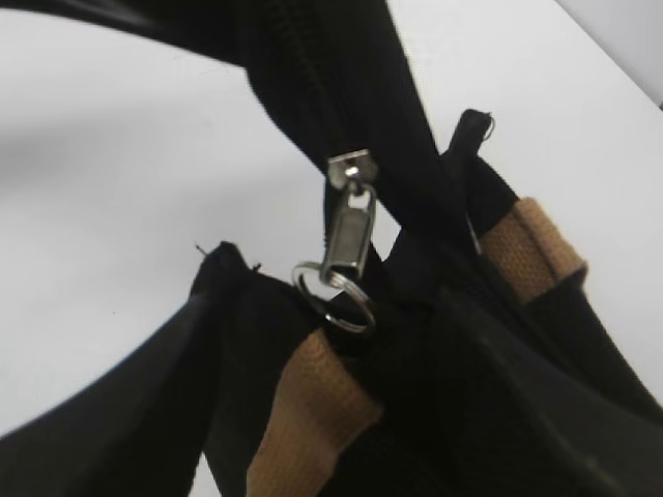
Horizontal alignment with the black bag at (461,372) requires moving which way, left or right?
Right, I think.
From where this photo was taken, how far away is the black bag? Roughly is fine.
Maybe 4 inches.
